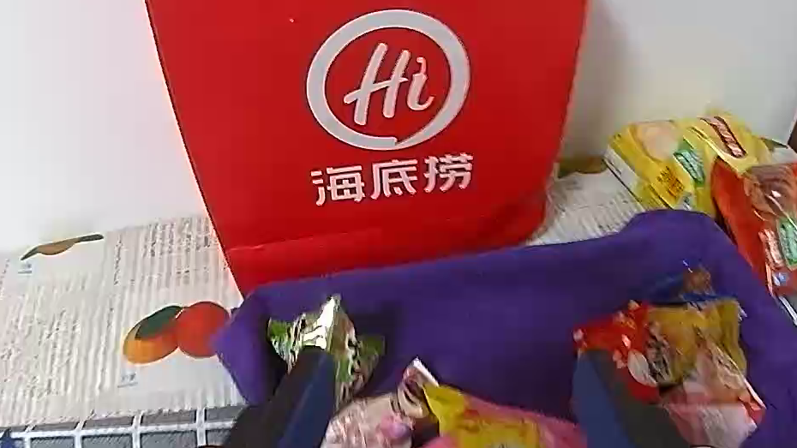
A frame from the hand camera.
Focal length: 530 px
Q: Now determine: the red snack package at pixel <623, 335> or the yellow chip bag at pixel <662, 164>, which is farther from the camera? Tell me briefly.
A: the yellow chip bag
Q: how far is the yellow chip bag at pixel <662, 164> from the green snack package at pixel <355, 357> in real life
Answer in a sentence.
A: It's about 29.3 centimeters.
